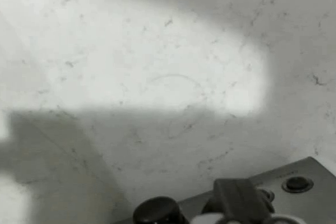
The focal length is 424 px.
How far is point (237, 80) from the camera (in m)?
0.248
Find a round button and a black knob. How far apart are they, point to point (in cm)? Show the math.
Round button: pixel (297, 184), depth: about 22.8 cm
Black knob: pixel (157, 213), depth: about 21.3 cm
Difference across the image: about 7.6 cm
Depth difference = 22.8 - 21.3 = 1.5 cm
Total distance = sqrt(difference across the image^2 + depth difference^2) = sqrt(7.6^2 + 1.5^2) = 7.7 cm
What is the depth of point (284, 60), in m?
0.248
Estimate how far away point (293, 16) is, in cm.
23.8
